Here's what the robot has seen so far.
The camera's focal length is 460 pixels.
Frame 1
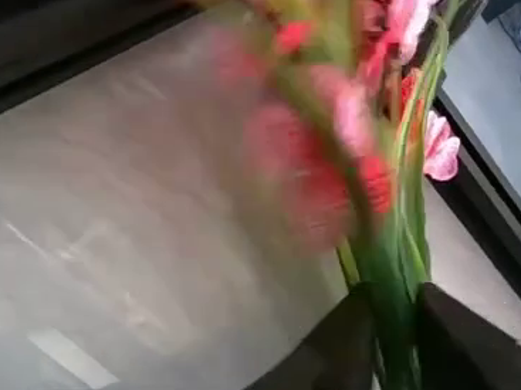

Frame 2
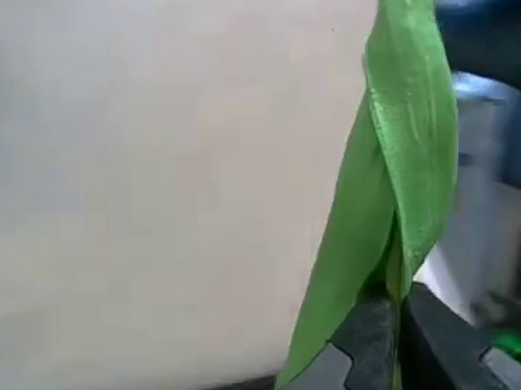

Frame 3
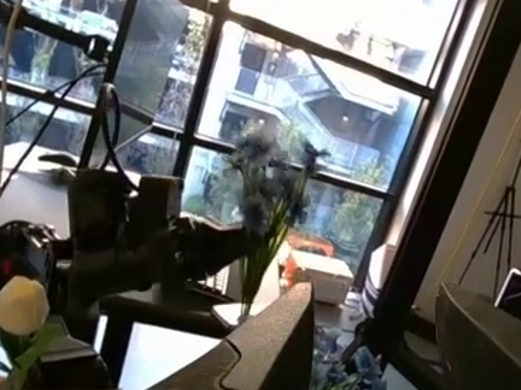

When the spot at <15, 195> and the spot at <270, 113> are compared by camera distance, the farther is the spot at <270, 113>.
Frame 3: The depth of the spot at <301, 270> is 3273 mm.
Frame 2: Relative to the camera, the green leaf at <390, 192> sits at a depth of 95 mm.
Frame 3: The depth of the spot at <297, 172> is 447 mm.
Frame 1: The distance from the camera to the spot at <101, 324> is 90 mm.
